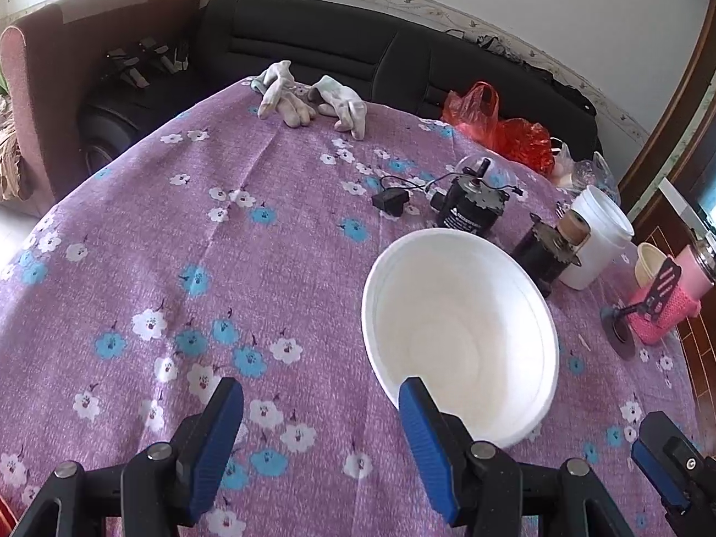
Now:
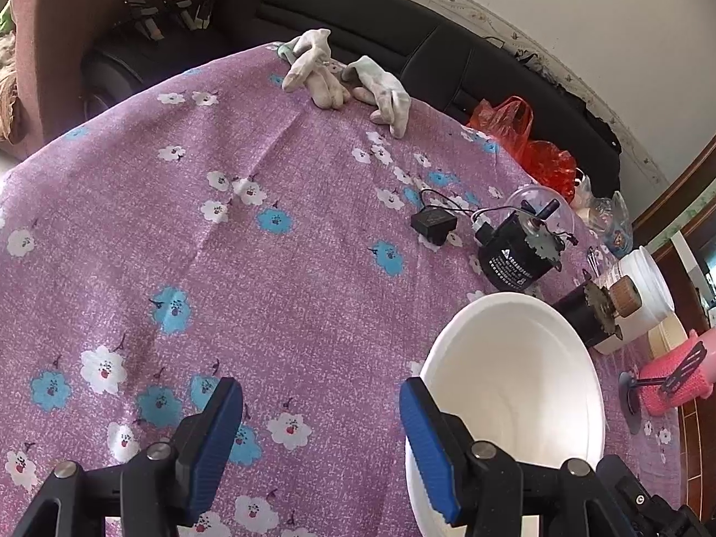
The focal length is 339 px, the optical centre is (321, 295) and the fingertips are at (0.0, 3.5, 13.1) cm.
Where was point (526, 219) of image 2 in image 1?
[467, 180]
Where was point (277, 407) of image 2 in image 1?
[276, 335]
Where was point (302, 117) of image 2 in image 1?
[277, 137]
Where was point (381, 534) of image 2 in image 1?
[369, 429]
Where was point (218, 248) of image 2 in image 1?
[224, 238]
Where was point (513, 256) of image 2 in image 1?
[460, 212]
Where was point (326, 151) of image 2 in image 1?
[299, 160]
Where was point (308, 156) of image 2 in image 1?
[284, 166]
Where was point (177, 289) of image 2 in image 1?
[198, 267]
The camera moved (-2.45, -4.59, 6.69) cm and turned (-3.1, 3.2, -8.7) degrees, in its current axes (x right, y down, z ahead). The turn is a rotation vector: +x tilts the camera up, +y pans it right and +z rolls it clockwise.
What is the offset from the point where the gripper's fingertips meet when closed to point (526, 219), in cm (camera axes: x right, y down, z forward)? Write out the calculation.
Same point in image 1: (467, 180)
Lens distortion: too large to triangulate
Depth ≈ 24.1 cm
Right of the camera ≈ 17.2 cm
Down from the camera ≈ -6.4 cm
From the fingertips = (right, down, depth) − fingertips = (17.2, -6.4, 24.1) − (0.0, 3.5, 13.1) = (17.2, -9.9, 11.0) cm
If I closed now, would that point be between the fingertips? no
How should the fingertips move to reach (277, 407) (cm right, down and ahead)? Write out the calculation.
Same point in image 1: (276, 335)
Lens distortion: small
Corrected for the turn = (276, 335) rotated by (3.1, -3.2, 8.7) degrees = (253, 308)
Parallax in y = 308 − 407 = -99 px
Pixels from centre = 308 − 295 = 13 px
Depth = (focal length × move down − pixels from centre × move ahead) / parallax = (339 × (-4.59) − 13 × 6.69) / (-99) = (-1556.01 − 86.97) / (-99) = -1642.98 / (-99) = 16.6 cm
Right of the camera ≈ -2.3 cm
Down from the camera ≈ 5.8 cm
From the fingertips = (right, down, depth) − fingertips = (-2.3, 5.8, 16.6) − (0.0, 3.5, 13.1) = (-2.3, 2.3, 3.5) cm
If I closed now, would that point be between the fingertips? no
